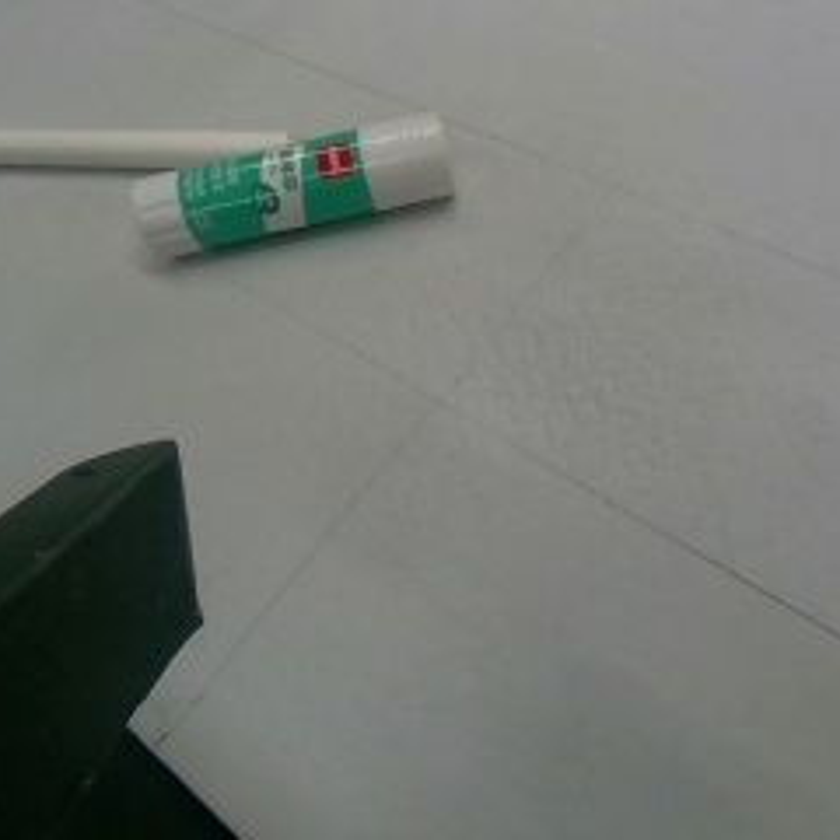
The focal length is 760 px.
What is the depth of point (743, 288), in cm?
21.4
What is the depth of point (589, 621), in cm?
17.5
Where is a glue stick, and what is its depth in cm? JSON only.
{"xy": [341, 176], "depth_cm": 22.6}
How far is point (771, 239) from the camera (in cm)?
22.2
